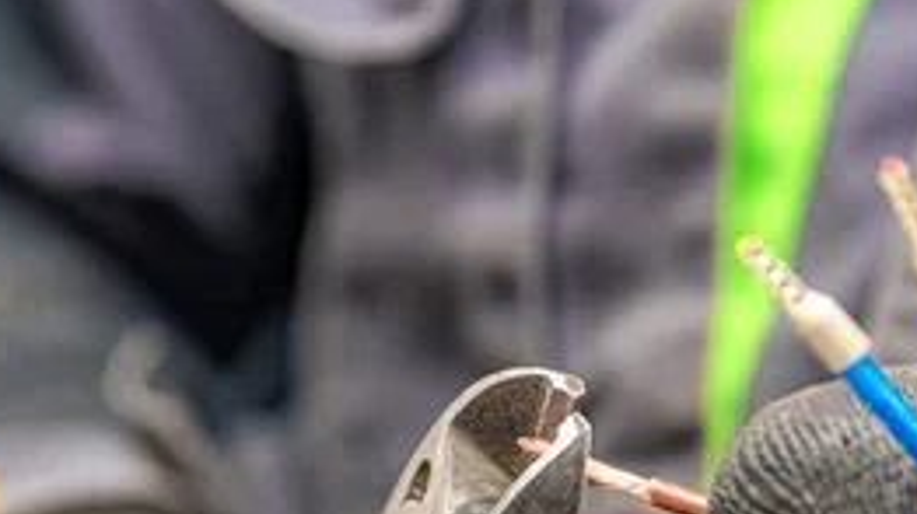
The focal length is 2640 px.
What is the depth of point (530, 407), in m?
0.30
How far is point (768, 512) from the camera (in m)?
0.30
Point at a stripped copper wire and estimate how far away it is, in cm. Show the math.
Location: (638, 484)
Edge pixels: (519, 442), (705, 512)
Size in the image = √((705 − 519)² + (512 − 442)²) = 199 px
True size ≈ 2.3 cm
Distance = focal length × true size ÷ size in the image = 2640 × 2.3 ÷ 199 = 30.5 cm
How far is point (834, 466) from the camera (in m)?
0.29
